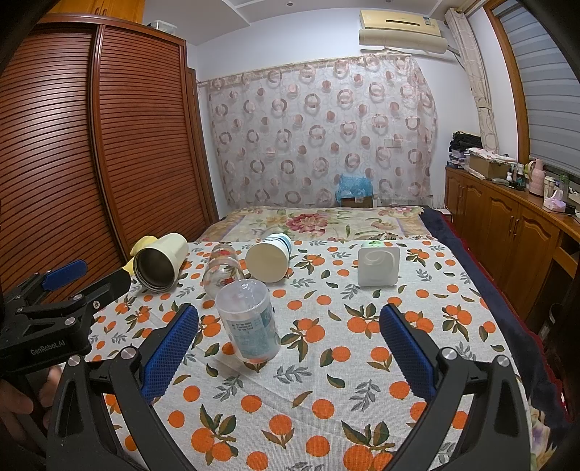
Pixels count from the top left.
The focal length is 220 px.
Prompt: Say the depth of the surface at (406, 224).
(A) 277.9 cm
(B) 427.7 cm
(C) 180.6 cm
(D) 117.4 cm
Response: D

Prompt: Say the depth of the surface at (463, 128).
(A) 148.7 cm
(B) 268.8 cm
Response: A

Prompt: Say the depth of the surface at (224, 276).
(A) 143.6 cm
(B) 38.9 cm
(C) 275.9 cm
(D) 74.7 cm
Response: B

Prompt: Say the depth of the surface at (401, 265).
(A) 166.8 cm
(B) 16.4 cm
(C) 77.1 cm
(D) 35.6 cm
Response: D

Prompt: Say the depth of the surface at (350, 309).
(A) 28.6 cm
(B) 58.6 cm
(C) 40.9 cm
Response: A

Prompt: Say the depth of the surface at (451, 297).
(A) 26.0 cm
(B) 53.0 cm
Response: A

